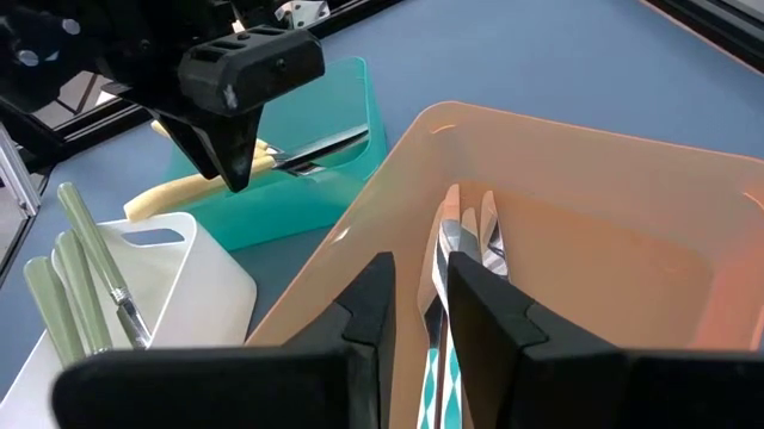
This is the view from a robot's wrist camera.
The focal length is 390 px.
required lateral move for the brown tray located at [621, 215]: right
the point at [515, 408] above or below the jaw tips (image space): below
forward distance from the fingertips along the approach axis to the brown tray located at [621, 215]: 4.9 inches
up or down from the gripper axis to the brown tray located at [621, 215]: down
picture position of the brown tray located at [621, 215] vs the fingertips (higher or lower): higher
